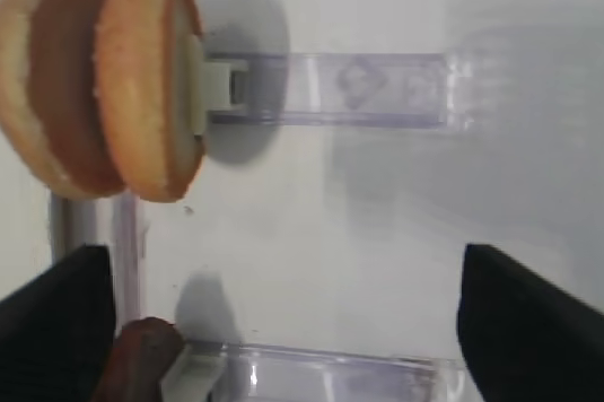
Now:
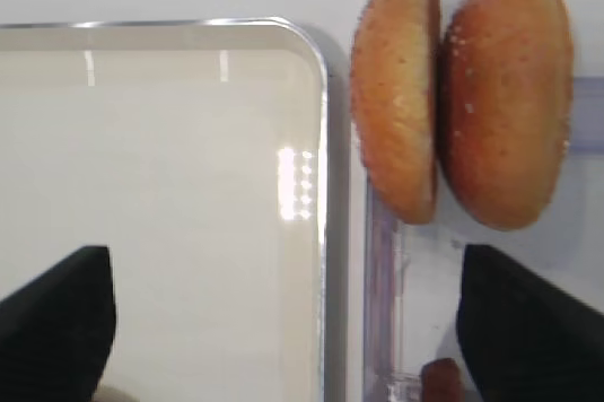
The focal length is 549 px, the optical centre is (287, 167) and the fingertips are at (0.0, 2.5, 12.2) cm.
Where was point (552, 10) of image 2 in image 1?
[155, 2]
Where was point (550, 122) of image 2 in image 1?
[147, 107]
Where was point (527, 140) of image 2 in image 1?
[131, 124]
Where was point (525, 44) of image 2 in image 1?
[121, 34]
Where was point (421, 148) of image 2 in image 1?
[31, 132]
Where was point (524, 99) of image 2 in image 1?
[122, 87]
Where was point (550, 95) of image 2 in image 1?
[145, 83]
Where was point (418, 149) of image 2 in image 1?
[29, 133]
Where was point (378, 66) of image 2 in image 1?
out of view
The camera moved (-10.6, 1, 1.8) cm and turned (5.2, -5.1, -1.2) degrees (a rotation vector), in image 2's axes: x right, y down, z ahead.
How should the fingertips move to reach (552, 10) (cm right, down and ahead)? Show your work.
Match in image 1: (155, 2)
Lens distortion: small
With the camera's turn undone = (155, 2) rotated by (-5.2, 5.1, 1.2) degrees = (211, 55)
Disparity in x = 211 - 552 = -341 px
Pixels from centre = 211 - 287 = -76 px
Depth = (focal length · move right - pixels from centre · move ahead) / disparity = (549 · (-10.6) - (-76) · 1.8) / (-341) = (-5819.4 - (-136.8)) / (-341) = -5682.6 / (-341) = 16.7 cm
Right of the camera = (x - centre x) · depth / focal length = (552 - 287) · 16.7 / 549 = 8.1 cm
Down from the camera = (y - centre y) · depth / focal length = (10 - 167) · 16.7 / 549 = -4.8 cm
Offset = (right, down, depth) - fingertips = (8.1, -4.8, 16.7) - (0.0, 2.5, 12.2) = (8.1, -7.3, 4.5) cm
Between the fingers? no
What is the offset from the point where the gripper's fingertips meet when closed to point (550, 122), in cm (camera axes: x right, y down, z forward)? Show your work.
Match in image 1: (147, 107)
Lens distortion: small
With the camera's turn undone = (147, 107) rotated by (-5.2, 5.1, 1.2) degrees = (199, 155)
Disparity in x = 199 - 550 = -351 px
Pixels from centre = 199 - 287 = -88 px
Depth = (focal length · move right - pixels from centre · move ahead) / disparity = (549 · (-10.6) - (-88) · 1.8) / (-351) = (-5819.4 - (-158.4)) / (-351) = -5661 / (-351) = 16.1 cm
Right of the camera = (x - centre x) · depth / focal length = (550 - 287) · 16.1 / 549 = 7.7 cm
Down from the camera = (y - centre y) · depth / focal length = (122 - 167) · 16.1 / 549 = -1.3 cm
Offset = (right, down, depth) - fingertips = (7.7, -1.3, 16.1) - (0.0, 2.5, 12.2) = (7.7, -3.8, 3.9) cm
Between the fingers? no
